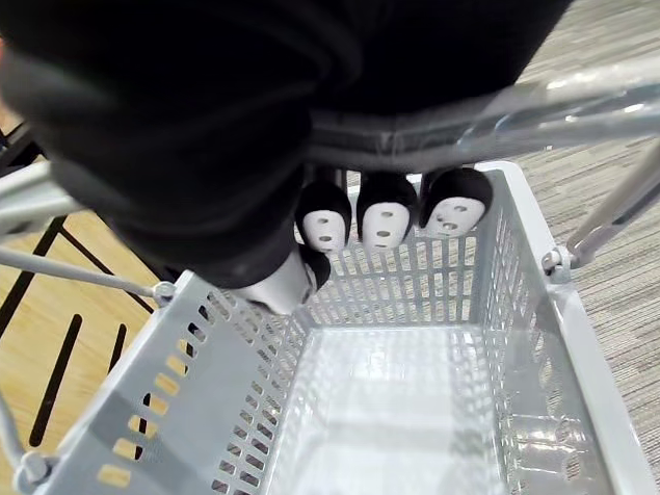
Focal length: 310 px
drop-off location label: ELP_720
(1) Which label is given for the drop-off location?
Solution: The drop-off location label is ELP_720.
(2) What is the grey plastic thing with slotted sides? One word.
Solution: Basket
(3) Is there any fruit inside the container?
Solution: No, there's no fruit in it.
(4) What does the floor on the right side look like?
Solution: It's a grey-brown floor with a streaky, striped pattern.
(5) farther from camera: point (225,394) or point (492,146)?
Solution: point (225,394)
